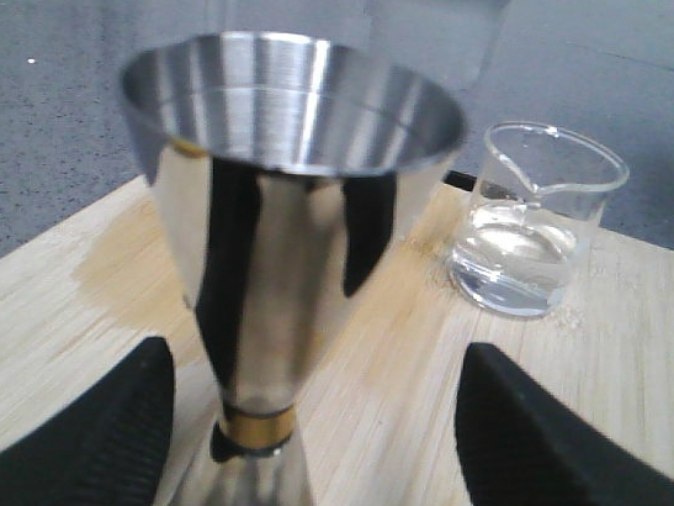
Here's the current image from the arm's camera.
<question>How far would the fingers have to move in a straight line to touch the jigger?
A. 9.7 cm
B. 2.3 cm
C. 4.7 cm
D. 1.1 cm</question>
<answer>C</answer>
